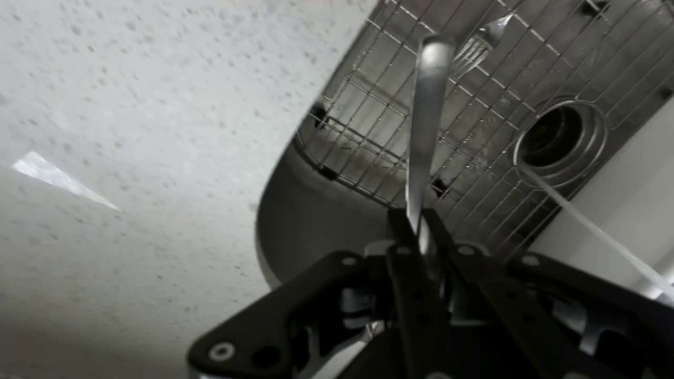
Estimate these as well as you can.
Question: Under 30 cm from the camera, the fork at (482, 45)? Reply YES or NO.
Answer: NO

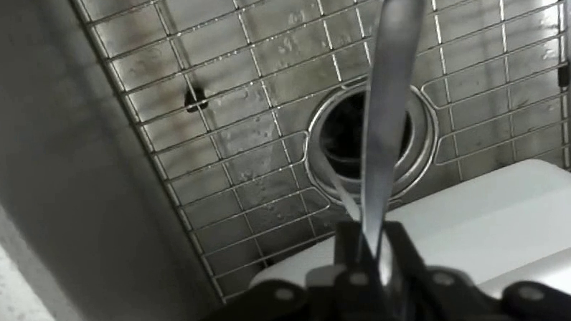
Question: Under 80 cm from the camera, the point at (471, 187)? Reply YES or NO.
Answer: YES

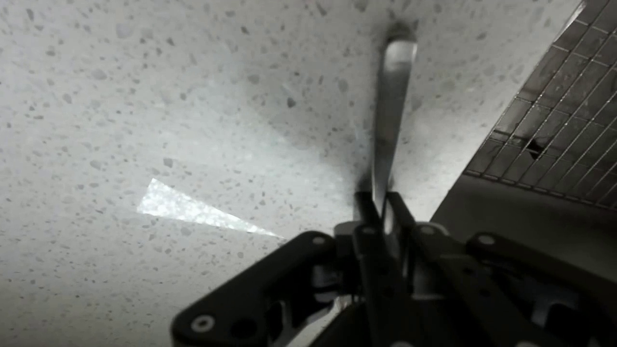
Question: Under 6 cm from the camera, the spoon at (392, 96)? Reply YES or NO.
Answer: NO

